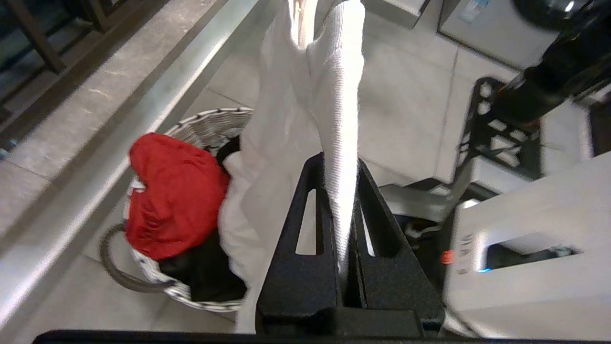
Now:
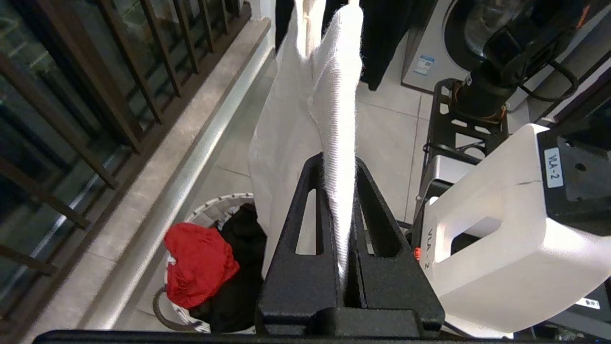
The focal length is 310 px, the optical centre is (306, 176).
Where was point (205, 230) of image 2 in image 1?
[193, 147]
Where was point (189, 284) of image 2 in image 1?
[163, 223]
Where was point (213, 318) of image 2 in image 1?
[195, 277]
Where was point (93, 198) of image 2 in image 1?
[21, 83]
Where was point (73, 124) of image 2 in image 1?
out of view
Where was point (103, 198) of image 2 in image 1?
[37, 83]
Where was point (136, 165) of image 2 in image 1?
[95, 46]
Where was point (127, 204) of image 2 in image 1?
[78, 102]
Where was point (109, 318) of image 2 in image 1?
[37, 264]
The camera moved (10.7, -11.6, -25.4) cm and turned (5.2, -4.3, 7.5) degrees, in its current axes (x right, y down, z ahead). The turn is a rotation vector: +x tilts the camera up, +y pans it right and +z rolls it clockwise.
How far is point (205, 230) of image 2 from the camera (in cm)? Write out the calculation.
Same point in image 1: (193, 147)
Lens distortion: small
Without the rotation = (193, 147) rotated by (-5.2, 4.3, -7.5) degrees = (218, 189)
Shift in y = 189 - 230 = -41 px
Pixels from centre = 189 - 176 = 13 px
Depth = (focal length × move down - pixels from centre × move ahead) / shift = (310 × (-11.6) - 13 × (-25.4)) / (-41) = (-3596 - (-330.2)) / (-41) = -3265.8 / (-41) = 79.7 cm
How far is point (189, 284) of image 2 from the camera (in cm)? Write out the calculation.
Same point in image 1: (163, 223)
Lens distortion: small
Without the rotation = (163, 223) rotated by (-5.2, 4.3, -7.5) degrees = (197, 267)
Shift in y = 267 - 284 = -17 px
Pixels from centre = 267 - 176 = 91 px
Depth = (focal length × move down - pixels from centre × move ahead) / shift = (310 × (-11.6) - 91 × (-25.4)) / (-17) = (-3596 - (-2311.4)) / (-17) = -1284.6 / (-17) = 75.6 cm
